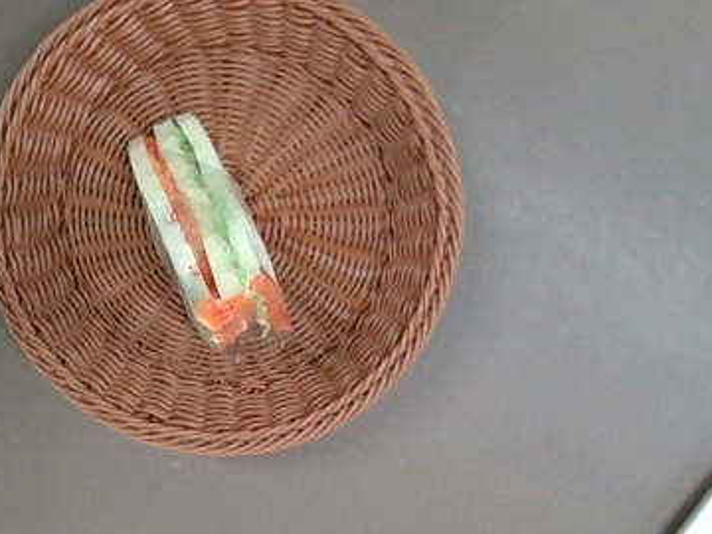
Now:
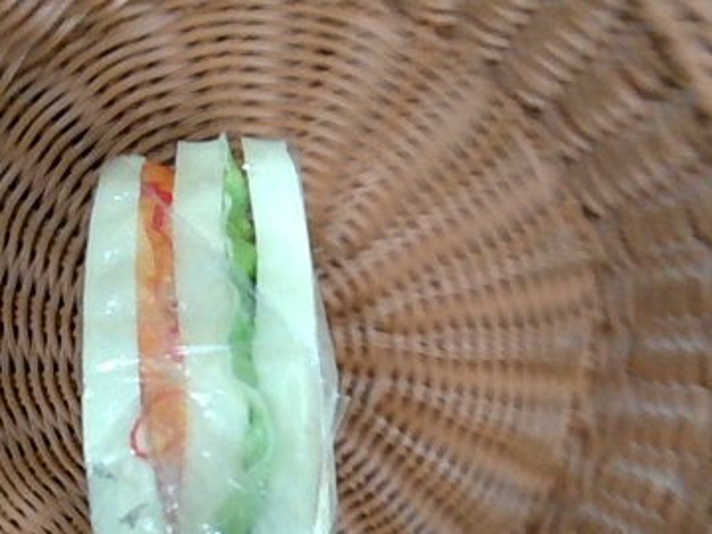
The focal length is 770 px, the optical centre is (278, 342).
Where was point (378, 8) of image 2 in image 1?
[247, 50]
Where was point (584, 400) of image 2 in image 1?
[387, 214]
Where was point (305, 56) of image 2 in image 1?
[219, 79]
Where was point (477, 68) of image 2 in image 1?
[298, 67]
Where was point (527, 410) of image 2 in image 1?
[360, 224]
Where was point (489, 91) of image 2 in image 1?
[306, 77]
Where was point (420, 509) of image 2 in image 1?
[319, 282]
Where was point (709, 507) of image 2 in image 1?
[434, 241]
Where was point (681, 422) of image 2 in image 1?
[420, 209]
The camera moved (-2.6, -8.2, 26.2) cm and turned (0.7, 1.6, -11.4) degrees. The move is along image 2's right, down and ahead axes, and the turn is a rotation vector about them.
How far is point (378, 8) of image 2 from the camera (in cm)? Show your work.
Match in image 1: (247, 50)
Lens distortion: small
Without the rotation = (247, 50) rotated by (-0.7, -1.6, 11.4) degrees = (283, 58)
Shift in x = 283 − 378 = -95 px
Pixels from centre = 283 − 278 = 5 px
Depth = (focal length × move right − pixels from centre × move ahead) ÷ shift = (770 × (-2.6) − 5 × 26.2) ÷ (-95) = (-2002 − 131) ÷ (-95) = -2133 ÷ (-95) = 22.5 cm
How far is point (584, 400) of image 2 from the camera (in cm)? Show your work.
Match in image 1: (387, 214)
Lens distortion: small
Without the rotation = (387, 214) rotated by (-0.7, -1.6, 11.4) degrees = (387, 246)
Shift in x = 387 − 584 = -197 px
Pixels from centre = 387 − 278 = 109 px
Depth = (focal length × move right − pixels from centre × move ahead) ÷ shift = (770 × (-2.6) − 109 × 26.2) ÷ (-197) = (-2002 − 2855.8) ÷ (-197) = -4857.8 ÷ (-197) = 24.7 cm
